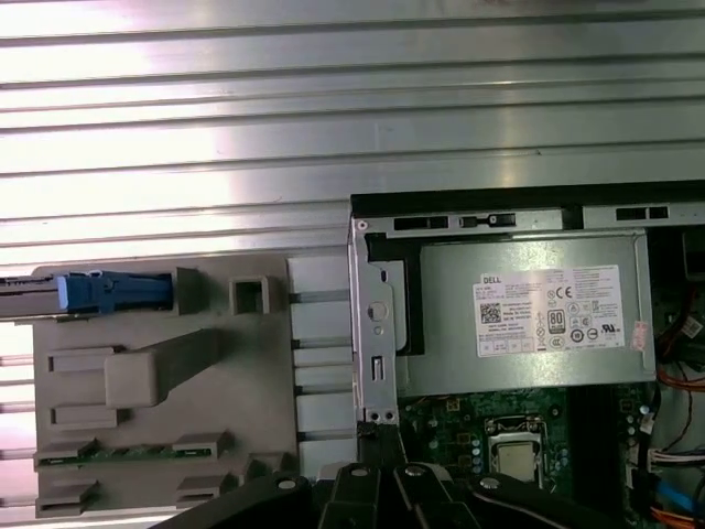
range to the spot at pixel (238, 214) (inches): 14.9
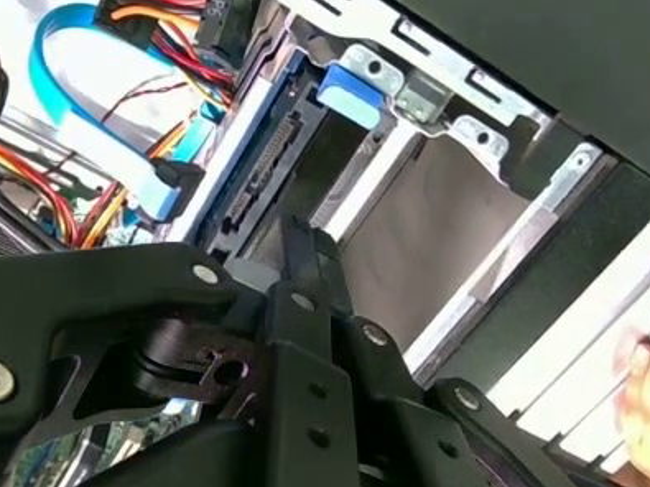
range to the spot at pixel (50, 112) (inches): 5.8
